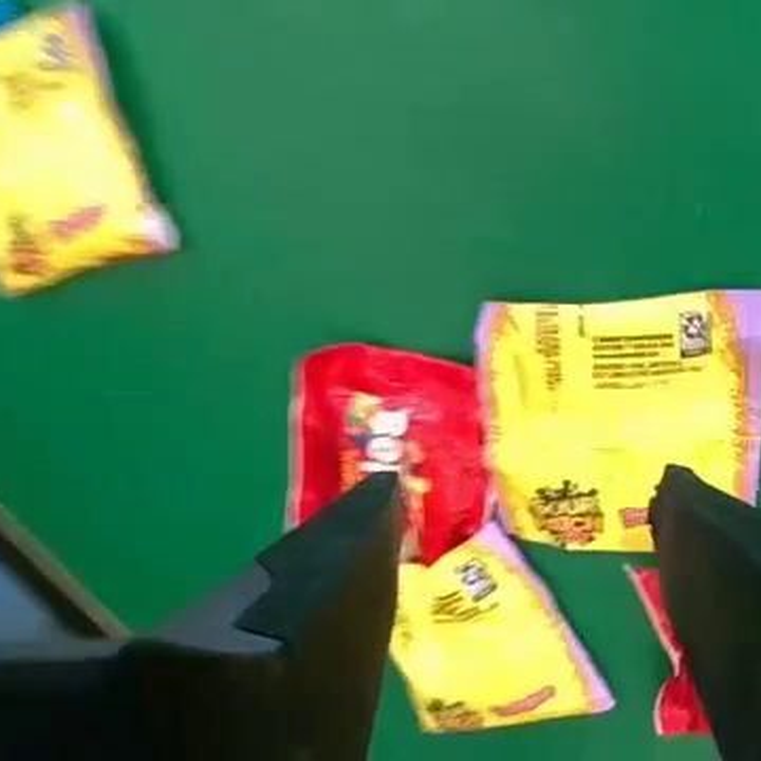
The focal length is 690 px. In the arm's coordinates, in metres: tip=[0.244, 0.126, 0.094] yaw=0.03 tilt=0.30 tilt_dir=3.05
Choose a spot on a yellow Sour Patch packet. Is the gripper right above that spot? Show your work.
Yellow Sour Patch packet: pixel (622, 381)
Where the gripper would land: (606, 344)
Offset right in the image ≈ 0.006 m
Offset up in the image ≈ -0.011 m
Image right, in the arm's axes = (cos(yaw), sin(yaw)) = (cos(0.03), sin(0.03)) = (1.000, 0.030)
Image up, in the arm's axes = (-sin(yaw), cos(yaw)) = (-0.030, 1.000)
Move = offset right × image right + offset up × image up = 0.006 × (1.000, 0.030) + (-0.011) × (-0.030, 1.000) = (0.006, -0.011) m
Goal = tip + move = (0.244, 0.126) + (0.006, -0.011) = (0.250, 0.115) m
Distance to move = √(0.006² + (-0.011)²) = 0.013 m
Lined up (within 0.02 m)? 0.013 < 0.02, so yes
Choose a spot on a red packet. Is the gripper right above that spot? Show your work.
Red packet: pixel (679, 715)
Where the gripper would land: (606, 344)
Offset right in the image ≈ 0.033 m
Offset up in the image ≈ -0.127 m
Image right, in the arm's axes = (cos(yaw), sin(yaw)) = (cos(0.03), sin(0.03)) = (1.000, 0.030)
Image up, in the arm's axes = (-sin(yaw), cos(yaw)) = (-0.030, 1.000)
Move = offset right × image right + offset up × image up = 0.033 × (1.000, 0.030) + (-0.127) × (-0.030, 1.000) = (0.037, -0.126) m
Goal = tip + move = (0.244, 0.126) + (0.037, -0.126) = (0.281, 0.000) m
Distance to move = √(0.037² + (-0.126)²) = 0.131 m
Lined up (within 0.02 m)? 0.131 ≥ 0.02, so no
